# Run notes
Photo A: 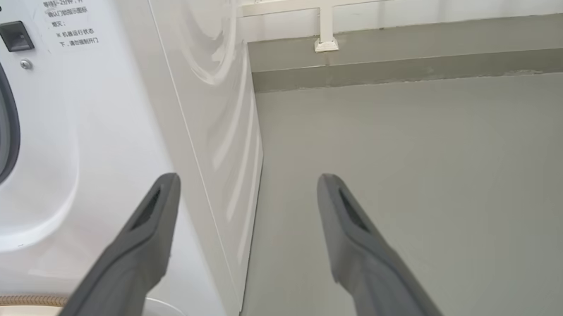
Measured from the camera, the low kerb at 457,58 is 110.5 centimetres away.
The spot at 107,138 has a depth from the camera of 28.0 centimetres.
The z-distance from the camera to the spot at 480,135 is 90.6 centimetres.
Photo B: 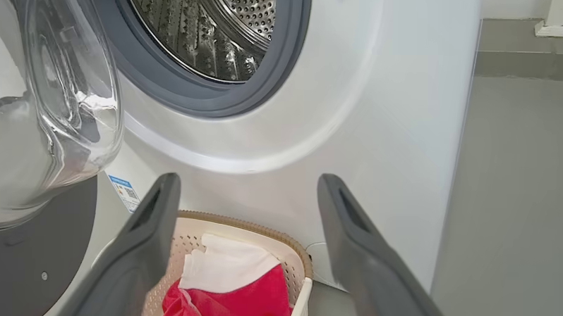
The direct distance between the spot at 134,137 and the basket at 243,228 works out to 23.6 centimetres.
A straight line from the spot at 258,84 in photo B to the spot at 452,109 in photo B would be 19.7 centimetres long.
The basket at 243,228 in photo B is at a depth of 53.6 centimetres.
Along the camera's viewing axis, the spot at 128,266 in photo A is 7.2 centimetres out.
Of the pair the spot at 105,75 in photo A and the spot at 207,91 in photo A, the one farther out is the spot at 207,91 in photo A.
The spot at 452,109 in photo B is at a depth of 30.8 centimetres.
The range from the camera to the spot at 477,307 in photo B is 54.4 centimetres.
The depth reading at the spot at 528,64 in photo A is 110.9 centimetres.
